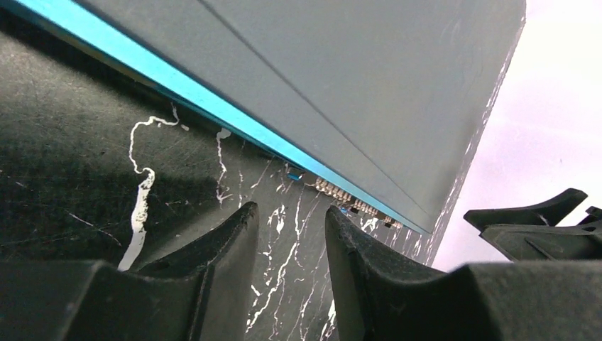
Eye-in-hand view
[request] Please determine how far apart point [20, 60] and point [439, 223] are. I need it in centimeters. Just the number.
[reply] 69.5
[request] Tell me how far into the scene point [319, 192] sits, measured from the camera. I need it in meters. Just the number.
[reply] 0.221
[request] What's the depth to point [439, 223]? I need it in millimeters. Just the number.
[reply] 647
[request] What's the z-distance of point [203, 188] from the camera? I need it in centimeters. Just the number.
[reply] 14.0
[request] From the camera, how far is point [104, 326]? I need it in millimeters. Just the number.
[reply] 36
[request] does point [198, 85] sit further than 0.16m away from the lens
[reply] No
